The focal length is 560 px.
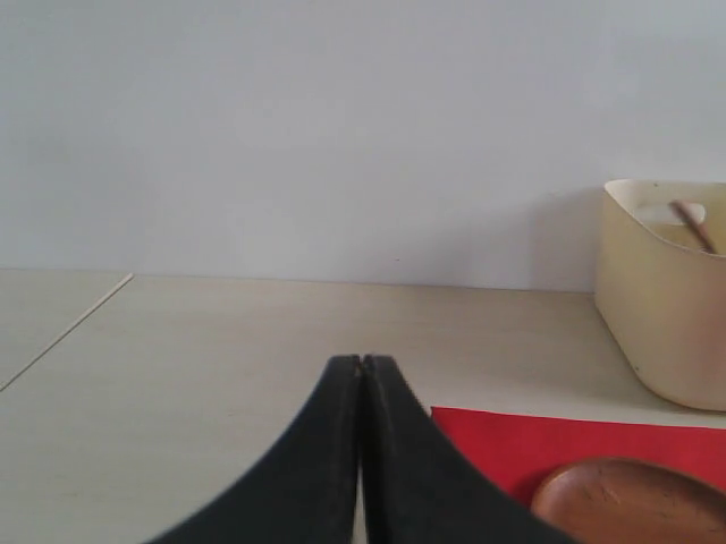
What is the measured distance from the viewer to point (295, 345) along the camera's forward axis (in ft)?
1.654

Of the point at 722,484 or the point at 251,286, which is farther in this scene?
the point at 251,286

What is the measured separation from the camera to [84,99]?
22.51 inches

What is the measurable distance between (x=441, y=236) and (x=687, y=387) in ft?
0.853

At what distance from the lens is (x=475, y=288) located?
0.601m

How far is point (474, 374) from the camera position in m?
0.453

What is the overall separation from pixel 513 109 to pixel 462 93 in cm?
5.0

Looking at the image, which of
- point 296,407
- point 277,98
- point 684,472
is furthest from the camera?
point 277,98

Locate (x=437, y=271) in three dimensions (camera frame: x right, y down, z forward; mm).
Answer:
(82, 27, 600)

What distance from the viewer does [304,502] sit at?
65mm

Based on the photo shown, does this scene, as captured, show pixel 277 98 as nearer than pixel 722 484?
No

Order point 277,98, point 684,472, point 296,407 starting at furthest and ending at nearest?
1. point 277,98
2. point 296,407
3. point 684,472

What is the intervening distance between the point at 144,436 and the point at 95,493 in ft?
0.170

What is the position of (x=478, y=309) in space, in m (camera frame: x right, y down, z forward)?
(0.117, 0.063, 0.555)

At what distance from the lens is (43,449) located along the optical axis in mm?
389

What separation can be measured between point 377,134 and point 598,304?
0.270 meters

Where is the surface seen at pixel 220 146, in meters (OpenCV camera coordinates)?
(-0.144, -0.103, 0.574)

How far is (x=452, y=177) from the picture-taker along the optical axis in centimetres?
55.5

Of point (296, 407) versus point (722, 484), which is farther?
point (296, 407)

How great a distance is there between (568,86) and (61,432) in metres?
0.500

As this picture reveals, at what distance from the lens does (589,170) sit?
0.536 metres

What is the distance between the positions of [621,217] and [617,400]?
0.147m

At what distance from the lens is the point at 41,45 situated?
1.820 ft
